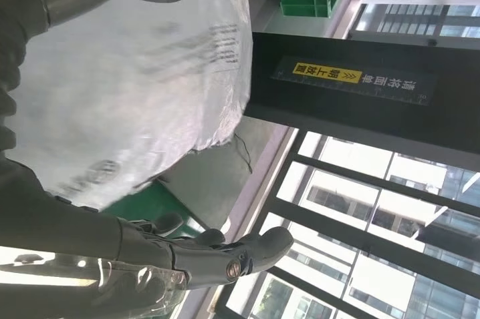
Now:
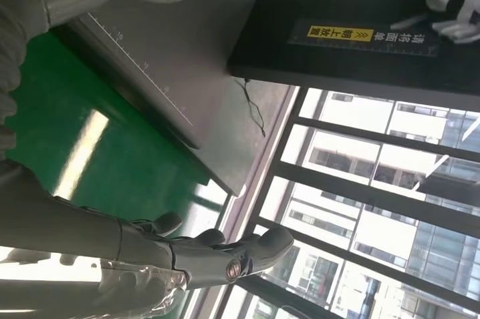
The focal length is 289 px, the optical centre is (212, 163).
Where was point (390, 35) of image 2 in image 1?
[379, 78]
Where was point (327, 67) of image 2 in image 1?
[311, 106]
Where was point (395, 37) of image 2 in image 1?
[384, 81]
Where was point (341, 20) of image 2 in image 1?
[328, 59]
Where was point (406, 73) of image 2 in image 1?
[393, 120]
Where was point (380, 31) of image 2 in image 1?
[369, 74]
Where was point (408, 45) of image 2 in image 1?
[397, 91]
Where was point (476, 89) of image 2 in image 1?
[469, 144]
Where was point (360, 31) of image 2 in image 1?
[347, 72]
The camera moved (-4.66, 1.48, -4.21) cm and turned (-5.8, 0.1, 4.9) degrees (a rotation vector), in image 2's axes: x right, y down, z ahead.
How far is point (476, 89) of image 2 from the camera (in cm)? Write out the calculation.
Same point in image 1: (469, 144)
Lens distortion: small
Corrected for the turn = (469, 144) rotated by (5.8, -0.1, -4.9) degrees = (468, 92)
Shift in x = 468 - 476 = -8 px, too small to triangulate
Depth by eye ≈ 34.5 cm
